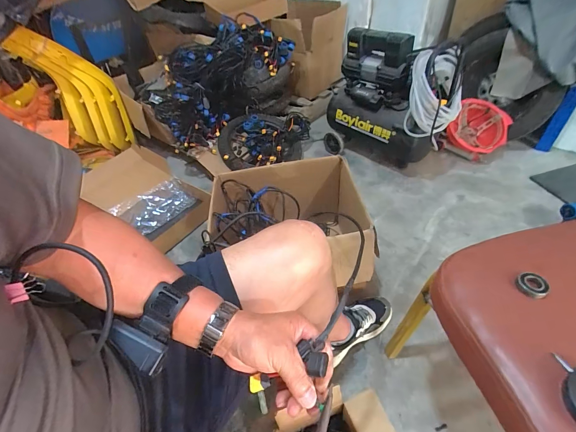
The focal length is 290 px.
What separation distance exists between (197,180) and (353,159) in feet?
2.394

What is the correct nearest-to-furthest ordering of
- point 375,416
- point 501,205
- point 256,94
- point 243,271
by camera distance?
point 243,271
point 375,416
point 501,205
point 256,94

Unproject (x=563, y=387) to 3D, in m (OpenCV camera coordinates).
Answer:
(0.282, 0.175, 0.295)

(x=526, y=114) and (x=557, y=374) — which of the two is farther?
(x=526, y=114)

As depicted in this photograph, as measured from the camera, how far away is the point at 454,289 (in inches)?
15.86

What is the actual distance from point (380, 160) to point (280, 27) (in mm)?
786

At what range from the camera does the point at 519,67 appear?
114.5 cm

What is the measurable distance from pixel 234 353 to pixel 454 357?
0.672 meters

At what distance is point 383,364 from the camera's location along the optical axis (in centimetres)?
73.9

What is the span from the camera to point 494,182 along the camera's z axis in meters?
1.159

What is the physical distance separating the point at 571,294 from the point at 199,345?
471mm

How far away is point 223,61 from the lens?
1253 mm

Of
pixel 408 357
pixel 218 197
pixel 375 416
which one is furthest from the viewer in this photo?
pixel 218 197

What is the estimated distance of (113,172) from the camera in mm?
1371

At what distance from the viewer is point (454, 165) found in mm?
1261

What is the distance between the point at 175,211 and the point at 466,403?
110.2 centimetres

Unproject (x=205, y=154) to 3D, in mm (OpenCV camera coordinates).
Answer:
(-367, -274, 1284)

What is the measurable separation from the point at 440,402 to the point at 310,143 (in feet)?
3.850

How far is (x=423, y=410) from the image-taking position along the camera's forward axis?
2.169 feet

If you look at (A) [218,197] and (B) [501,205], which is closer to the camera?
(A) [218,197]

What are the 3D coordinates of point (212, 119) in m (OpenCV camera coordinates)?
(-0.345, -0.442, 1.323)

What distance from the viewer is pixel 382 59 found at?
1056 millimetres
